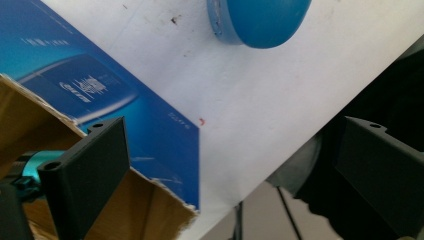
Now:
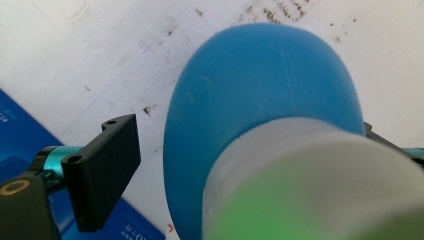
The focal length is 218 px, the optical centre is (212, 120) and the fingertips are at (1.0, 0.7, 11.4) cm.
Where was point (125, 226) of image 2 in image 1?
[169, 112]
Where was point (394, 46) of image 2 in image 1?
out of view
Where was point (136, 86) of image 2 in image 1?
[163, 0]
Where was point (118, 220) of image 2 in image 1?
[162, 108]
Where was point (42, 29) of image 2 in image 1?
out of view
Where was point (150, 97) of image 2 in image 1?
[175, 8]
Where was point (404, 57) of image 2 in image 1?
out of view
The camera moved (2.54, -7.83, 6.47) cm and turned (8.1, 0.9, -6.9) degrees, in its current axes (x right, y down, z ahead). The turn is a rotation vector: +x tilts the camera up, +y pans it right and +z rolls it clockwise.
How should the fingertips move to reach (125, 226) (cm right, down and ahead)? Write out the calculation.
In image 1: (169, 112)
Lens distortion: small
Without the rotation = (169, 112) rotated by (-8.1, -0.9, 6.9) degrees = (165, 137)
Disparity in y = 137 − 226 = -89 px
Pixels from centre = 137 − 120 = 17 px
Depth = (focal length × move down − pixels from centre × move ahead) ÷ disparity = (218 × (-7.83) − 17 × 6.47) ÷ (-89) = (-1706.94 − 109.99) ÷ (-89) = -1816.93 ÷ (-89) = 20.4 cm
Right of the camera ≈ -8.2 cm
Down from the camera ≈ 10.1 cm
Offset = (right, down, depth) − fingertips = (-8.2, 10.1, 20.4) − (1.0, 0.7, 11.4) = (-9.2, 9.4, 9.0) cm
Between the fingers? no
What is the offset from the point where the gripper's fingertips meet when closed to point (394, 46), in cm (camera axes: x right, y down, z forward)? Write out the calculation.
In image 1: out of view, so can't triangulate
Estimated depth ≈ 20.9 cm
Right of the camera ≈ 17.7 cm
Down from the camera ≈ -7.1 cm
Offset = (right, down, depth) − fingertips = (17.7, -7.1, 20.9) − (1.0, 0.7, 11.4) = (16.7, -7.8, 9.5) cm
Between the fingers? no
